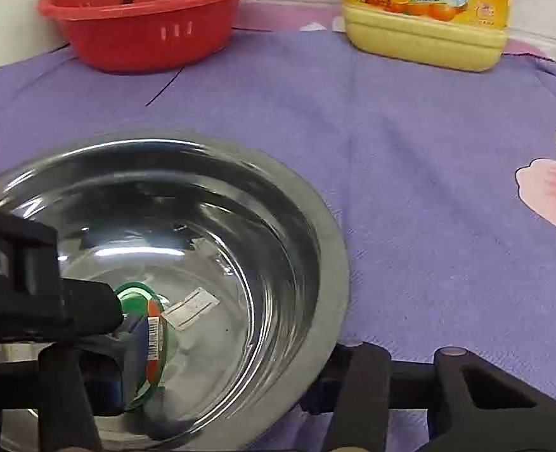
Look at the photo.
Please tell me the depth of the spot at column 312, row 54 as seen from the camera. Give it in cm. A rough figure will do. Estimated at 36 centimeters.
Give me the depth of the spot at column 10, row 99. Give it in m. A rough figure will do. 0.31 meters or so.
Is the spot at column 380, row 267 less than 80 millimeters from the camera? no
